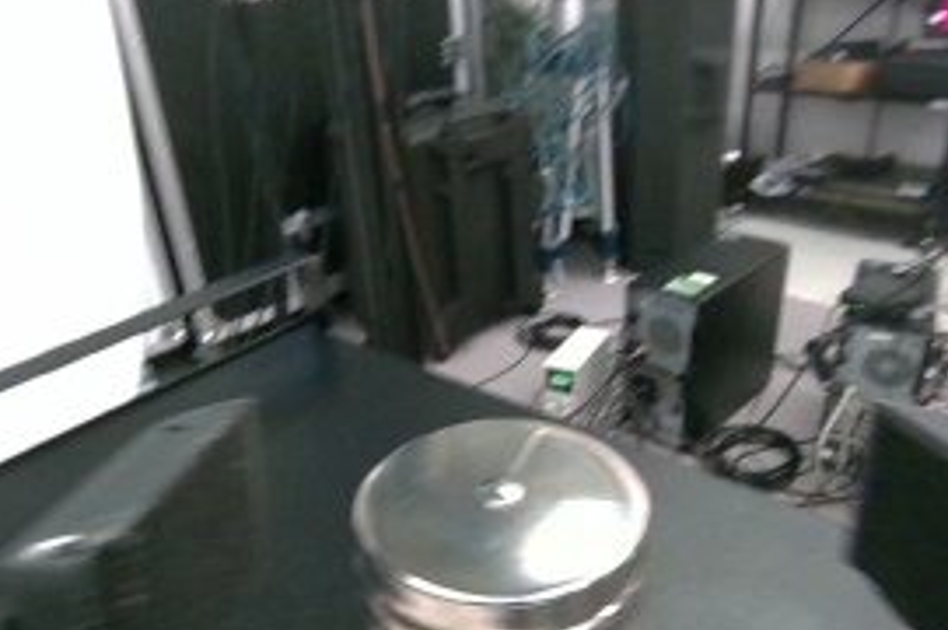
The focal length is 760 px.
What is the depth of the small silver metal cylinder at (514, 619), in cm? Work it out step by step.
True span ≈ 3.5 cm
Opposite edges: (372, 619), (634, 619)
Apparent span = 634 - 372 = 262 px
Distance = focal length × true span / apparent span = 760 × 3.5 / 262 = 10.2 cm
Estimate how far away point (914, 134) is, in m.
2.659
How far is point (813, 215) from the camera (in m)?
2.725
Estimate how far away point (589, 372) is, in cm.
170.9
